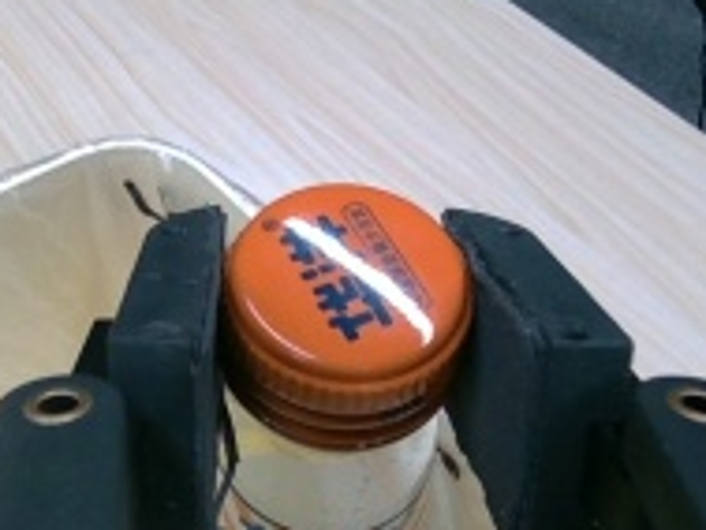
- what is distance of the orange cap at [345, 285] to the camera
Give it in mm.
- about 88 mm
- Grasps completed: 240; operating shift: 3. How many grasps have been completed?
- A total of 240 grasps have been completed.
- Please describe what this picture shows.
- A glossy orange cap with dark printed characters, on a clear container, sits between two black gripper jaws above a light wood-grain surface, with a cream-coloured, open container to the left.
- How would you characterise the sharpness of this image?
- Somewhat blurry and low in resolution.
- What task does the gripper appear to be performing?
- Gripping a capped bottle or jar.
